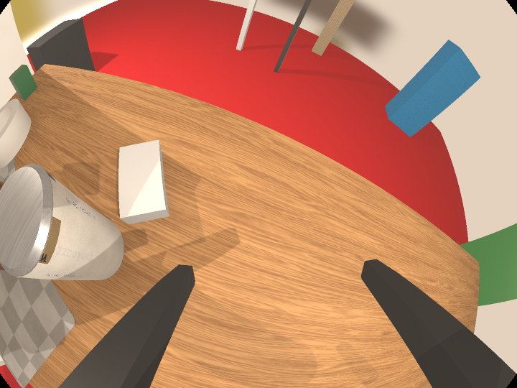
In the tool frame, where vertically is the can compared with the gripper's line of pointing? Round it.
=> 1 in up.
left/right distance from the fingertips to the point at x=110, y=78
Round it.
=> 11 in left.
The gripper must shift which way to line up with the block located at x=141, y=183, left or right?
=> Left.
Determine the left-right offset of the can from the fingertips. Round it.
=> 5 in left.
